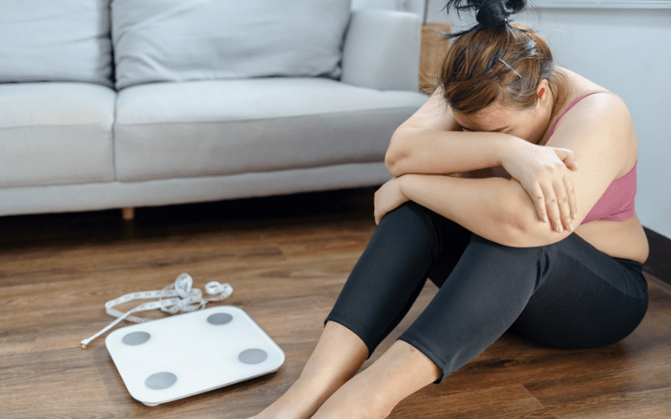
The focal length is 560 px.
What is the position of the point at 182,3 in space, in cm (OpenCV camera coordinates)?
(-57, -76, 208)

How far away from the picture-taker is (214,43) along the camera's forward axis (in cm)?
209

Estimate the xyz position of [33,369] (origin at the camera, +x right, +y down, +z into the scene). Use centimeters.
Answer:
(-59, 31, 110)

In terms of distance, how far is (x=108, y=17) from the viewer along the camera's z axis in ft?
6.97

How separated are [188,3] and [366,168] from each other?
0.92 meters

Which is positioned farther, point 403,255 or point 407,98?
point 407,98

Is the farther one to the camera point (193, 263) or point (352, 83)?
point (352, 83)

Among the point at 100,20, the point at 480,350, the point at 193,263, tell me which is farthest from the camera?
the point at 100,20

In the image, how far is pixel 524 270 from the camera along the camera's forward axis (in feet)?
2.70

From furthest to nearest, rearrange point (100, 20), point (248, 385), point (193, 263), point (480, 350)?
point (100, 20), point (193, 263), point (248, 385), point (480, 350)

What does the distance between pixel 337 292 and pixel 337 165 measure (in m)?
0.54

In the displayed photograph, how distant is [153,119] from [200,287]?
0.51m

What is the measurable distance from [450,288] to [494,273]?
0.07 meters

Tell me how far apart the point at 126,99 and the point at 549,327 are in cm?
138

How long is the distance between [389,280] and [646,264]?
3.45 feet

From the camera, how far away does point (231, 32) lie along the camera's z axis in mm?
2105

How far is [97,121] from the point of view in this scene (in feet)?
5.19

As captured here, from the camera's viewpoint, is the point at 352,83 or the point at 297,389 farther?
the point at 352,83

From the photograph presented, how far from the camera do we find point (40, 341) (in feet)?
3.93

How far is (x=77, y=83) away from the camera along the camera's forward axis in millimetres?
1981

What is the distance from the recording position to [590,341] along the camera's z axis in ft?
3.59

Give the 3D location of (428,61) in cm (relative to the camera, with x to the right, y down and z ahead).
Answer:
(46, -73, 278)

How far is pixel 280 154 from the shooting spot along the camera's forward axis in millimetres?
1741
